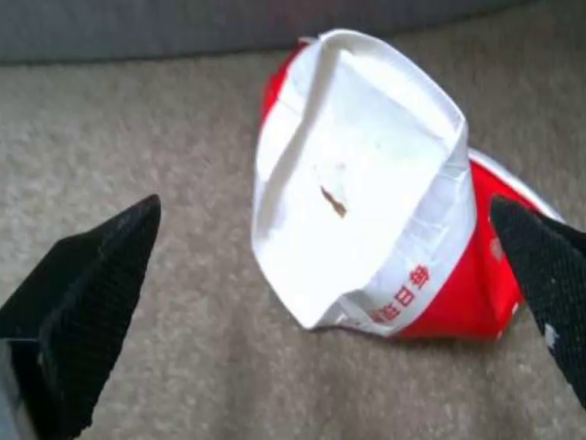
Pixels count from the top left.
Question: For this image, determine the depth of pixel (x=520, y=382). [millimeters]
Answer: 179 mm.

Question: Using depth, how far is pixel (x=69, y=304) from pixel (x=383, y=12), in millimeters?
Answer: 208 mm.

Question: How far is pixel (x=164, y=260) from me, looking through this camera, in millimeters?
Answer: 191 mm.

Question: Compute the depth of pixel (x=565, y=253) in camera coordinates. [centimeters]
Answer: 8.8 cm.

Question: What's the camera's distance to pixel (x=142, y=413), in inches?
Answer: 6.5 in.

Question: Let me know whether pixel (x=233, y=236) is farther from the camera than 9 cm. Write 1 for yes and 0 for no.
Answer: 1

